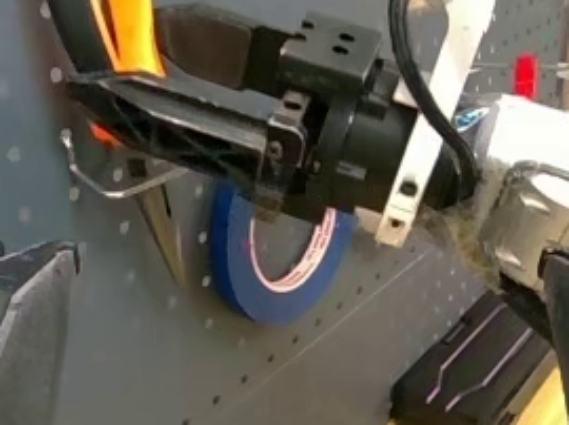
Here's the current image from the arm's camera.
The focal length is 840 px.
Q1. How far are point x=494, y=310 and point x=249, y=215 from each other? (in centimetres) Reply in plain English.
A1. The straight-line distance between point x=494, y=310 and point x=249, y=215 is 37.7 cm.

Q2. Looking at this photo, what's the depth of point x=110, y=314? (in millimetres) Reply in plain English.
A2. The z-distance from the camera to point x=110, y=314 is 365 mm.

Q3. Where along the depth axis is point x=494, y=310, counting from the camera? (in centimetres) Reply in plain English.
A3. From the viewpoint of this photo, point x=494, y=310 is 72.1 cm away.

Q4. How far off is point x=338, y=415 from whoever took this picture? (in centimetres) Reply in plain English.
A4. The camera sees point x=338, y=415 at a depth of 56.1 cm.

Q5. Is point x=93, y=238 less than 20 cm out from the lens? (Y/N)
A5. N

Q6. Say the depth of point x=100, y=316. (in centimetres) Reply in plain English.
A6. Point x=100, y=316 appears at a camera distance of 35.9 cm.

